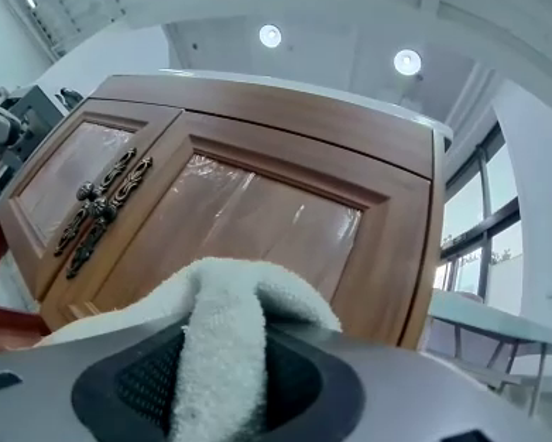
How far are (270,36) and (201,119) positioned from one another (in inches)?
221.86

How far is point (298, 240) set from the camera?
0.165 m

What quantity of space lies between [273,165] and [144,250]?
0.136 meters

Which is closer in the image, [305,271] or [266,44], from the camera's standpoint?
[305,271]

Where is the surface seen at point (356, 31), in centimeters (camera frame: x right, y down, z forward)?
(195.5, -389.6, 363.2)

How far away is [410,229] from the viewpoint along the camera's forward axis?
0.162 m

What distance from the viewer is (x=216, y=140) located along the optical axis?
0.200 metres

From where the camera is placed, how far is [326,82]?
16.936 feet

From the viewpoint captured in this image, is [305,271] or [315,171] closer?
[305,271]

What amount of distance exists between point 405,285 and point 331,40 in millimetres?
5850

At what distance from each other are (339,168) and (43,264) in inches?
12.17

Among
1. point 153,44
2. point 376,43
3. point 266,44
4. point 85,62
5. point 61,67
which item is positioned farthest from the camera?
point 266,44

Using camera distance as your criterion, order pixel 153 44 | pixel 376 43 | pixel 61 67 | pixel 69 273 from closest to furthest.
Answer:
pixel 69 273
pixel 61 67
pixel 153 44
pixel 376 43

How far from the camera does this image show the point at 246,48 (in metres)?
4.906

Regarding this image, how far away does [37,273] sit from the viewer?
0.430ft

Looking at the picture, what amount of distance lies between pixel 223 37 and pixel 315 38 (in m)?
2.616

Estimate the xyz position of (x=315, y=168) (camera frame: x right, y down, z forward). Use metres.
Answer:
(0.035, -0.044, 0.185)

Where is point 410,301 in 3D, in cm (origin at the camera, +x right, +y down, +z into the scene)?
(9.5, 5.5, 14.1)

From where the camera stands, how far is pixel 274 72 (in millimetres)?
5419

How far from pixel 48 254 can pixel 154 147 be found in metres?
0.168

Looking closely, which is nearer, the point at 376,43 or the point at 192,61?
the point at 376,43

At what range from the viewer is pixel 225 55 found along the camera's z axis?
17.352ft

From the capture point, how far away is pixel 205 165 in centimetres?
19.5
